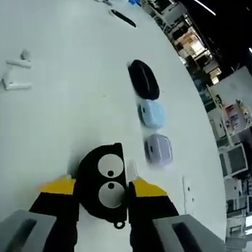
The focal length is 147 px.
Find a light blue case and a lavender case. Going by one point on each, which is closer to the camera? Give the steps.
Light blue case: pixel (151, 115), depth ≈ 22.4 cm
Lavender case: pixel (158, 148), depth ≈ 19.7 cm
Comparison: 19.7 < 22.4
Answer: lavender case
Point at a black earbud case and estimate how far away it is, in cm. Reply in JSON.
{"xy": [109, 176], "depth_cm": 10.6}
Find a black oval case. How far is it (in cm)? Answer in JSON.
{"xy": [143, 79], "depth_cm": 25.9}
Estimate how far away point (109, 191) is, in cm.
9.9
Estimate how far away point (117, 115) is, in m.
0.20
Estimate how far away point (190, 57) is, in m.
4.61
